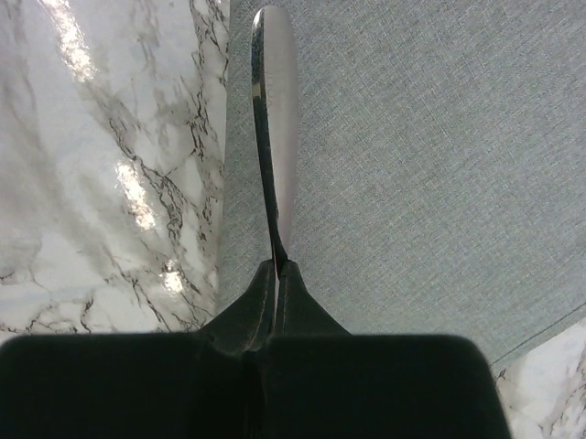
camera depth of pixel 254,175 (mm): 179
straight-line distance pixel 272,167 to pixel 218,221 (mm): 74
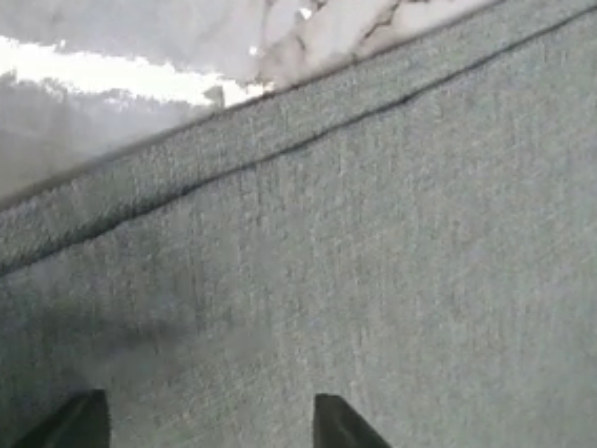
camera depth of pixel 406,93 (mm): 180
straight-line distance pixel 434,108 to pixel 383,97 (mm): 15
